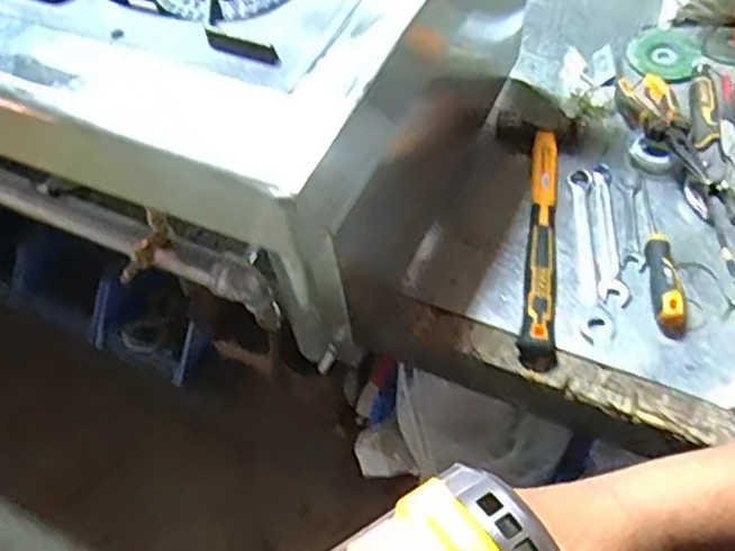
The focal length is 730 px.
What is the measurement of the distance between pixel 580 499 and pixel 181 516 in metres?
1.229

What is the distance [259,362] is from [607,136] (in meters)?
0.714

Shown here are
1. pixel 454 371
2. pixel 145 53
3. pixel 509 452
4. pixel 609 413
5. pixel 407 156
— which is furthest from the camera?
pixel 509 452

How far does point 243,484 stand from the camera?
4.455 feet

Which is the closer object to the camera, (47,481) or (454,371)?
(454,371)

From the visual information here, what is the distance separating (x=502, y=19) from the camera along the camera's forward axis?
94.5 centimetres

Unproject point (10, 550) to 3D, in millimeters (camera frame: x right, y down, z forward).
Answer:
(-676, 521, 1374)

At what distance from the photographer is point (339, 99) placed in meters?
0.459

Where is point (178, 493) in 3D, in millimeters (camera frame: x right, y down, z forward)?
(-357, 410, 1368)

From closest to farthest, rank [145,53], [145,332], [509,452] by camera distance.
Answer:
[145,53] < [509,452] < [145,332]

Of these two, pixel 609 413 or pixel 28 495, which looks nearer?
pixel 609 413

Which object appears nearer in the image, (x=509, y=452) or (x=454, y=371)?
(x=454, y=371)

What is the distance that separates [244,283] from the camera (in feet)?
2.091

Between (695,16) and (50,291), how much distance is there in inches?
45.62

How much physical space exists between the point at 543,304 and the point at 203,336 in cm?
75.8

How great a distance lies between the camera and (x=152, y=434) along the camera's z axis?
135.6 cm

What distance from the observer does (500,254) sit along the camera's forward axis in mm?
750

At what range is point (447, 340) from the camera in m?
0.694

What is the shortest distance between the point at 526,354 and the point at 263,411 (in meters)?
0.732

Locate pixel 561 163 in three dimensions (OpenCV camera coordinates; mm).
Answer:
(215, -124, 804)

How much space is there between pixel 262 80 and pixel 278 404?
2.920 ft

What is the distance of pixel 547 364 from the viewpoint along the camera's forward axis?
67.1cm

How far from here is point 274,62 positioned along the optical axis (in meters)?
0.485
